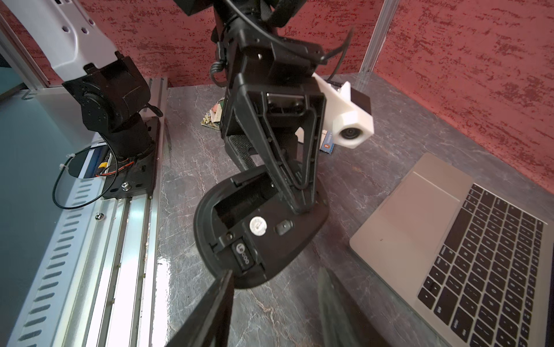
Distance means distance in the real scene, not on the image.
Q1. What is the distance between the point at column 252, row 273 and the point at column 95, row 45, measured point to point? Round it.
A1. about 13 in

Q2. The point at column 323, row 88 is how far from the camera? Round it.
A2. about 6 in

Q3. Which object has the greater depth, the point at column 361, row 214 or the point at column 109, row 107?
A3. the point at column 361, row 214

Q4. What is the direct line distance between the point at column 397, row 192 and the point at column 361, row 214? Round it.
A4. about 3 in

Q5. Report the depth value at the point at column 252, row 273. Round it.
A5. about 4 in

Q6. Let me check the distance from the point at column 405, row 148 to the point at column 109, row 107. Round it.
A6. about 22 in

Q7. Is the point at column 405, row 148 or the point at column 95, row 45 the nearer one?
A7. the point at column 95, row 45

